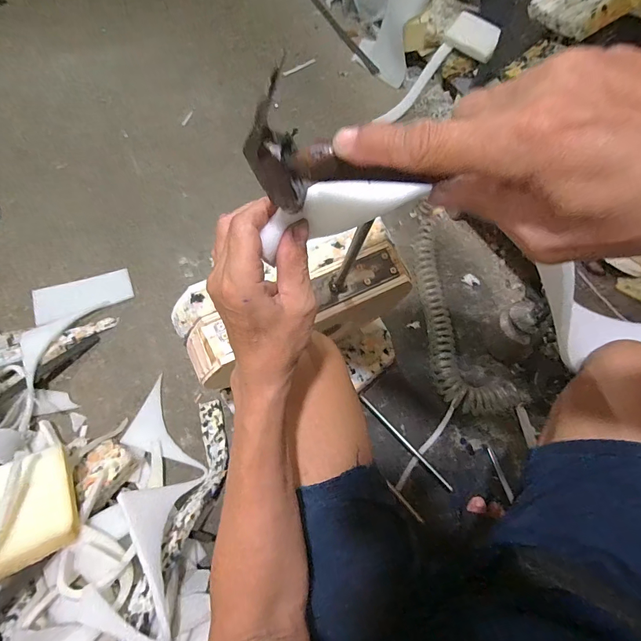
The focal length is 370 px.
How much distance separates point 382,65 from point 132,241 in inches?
49.68

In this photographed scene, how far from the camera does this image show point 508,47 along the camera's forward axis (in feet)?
3.418

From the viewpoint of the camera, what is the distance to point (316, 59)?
5.263 feet

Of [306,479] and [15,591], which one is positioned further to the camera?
[15,591]

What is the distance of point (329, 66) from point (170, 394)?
150.7 cm

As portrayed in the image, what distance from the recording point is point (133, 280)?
0.955m

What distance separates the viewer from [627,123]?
128 mm

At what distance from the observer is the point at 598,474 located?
0.419 metres

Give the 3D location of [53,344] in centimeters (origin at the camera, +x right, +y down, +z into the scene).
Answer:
(-58.7, 5.3, 81.8)

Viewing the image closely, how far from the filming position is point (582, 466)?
42.6 centimetres

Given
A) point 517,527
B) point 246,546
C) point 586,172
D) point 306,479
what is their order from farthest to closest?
point 517,527 > point 306,479 > point 246,546 > point 586,172

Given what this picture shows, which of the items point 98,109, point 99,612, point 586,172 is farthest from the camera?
point 98,109

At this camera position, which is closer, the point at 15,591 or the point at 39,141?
the point at 15,591

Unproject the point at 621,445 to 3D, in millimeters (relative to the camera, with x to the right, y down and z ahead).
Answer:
(336, 140, 417)

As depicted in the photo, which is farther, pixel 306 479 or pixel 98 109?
pixel 98 109

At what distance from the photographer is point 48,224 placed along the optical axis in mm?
1052

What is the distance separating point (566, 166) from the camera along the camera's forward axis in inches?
5.31

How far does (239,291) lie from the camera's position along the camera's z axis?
233 mm

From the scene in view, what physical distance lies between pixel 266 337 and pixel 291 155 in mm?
117

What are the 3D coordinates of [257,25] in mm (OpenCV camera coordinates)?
(-292, -1369, 1728)

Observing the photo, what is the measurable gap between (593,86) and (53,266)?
1.151 metres

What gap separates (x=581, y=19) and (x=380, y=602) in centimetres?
93.5

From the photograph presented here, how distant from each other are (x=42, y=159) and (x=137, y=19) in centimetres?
114.5
